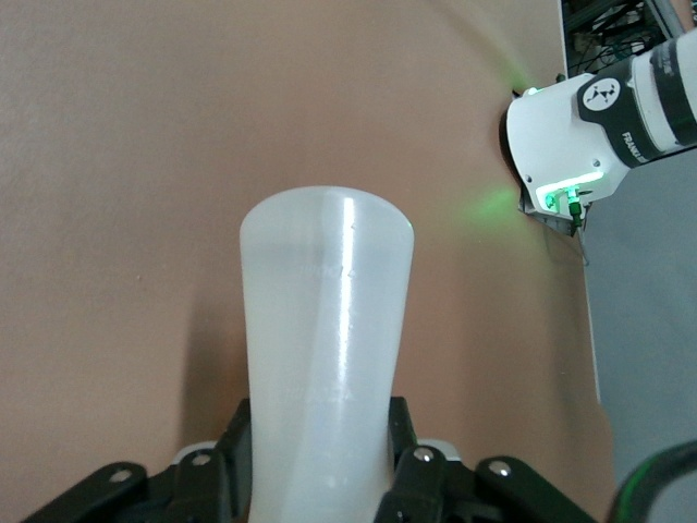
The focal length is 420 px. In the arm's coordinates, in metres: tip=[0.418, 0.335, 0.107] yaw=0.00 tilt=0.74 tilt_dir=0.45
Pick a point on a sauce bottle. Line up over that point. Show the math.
Sauce bottle: at (327, 304)
Going straight down, the gripper lands at: (211, 392)
Offset right in the picture ≈ -0.020 m, after correcting for the viewing angle (in raw pixels, the point is right of the landing spot)
Offset up in the picture ≈ 0.041 m
Picture right, in the arm's axes = (cos(yaw), sin(yaw)) = (cos(0.00), sin(0.00)) = (1.000, 0.000)
Picture up, in the arm's axes = (-sin(yaw), cos(yaw)) = (0.000, 1.000)
Move = offset right · picture right + offset up · picture up = -0.020 · (1.000, 0.000) + 0.041 · (0.000, 1.000) = (-0.020, 0.041) m
New position = tip + move = (0.418, 0.335) + (-0.020, 0.041) = (0.398, 0.376) m
Distance to move = √((-0.020)² + 0.041²) = 0.046 m
Already lined up (within 0.02 m)? 0.046 ≥ 0.02, so no
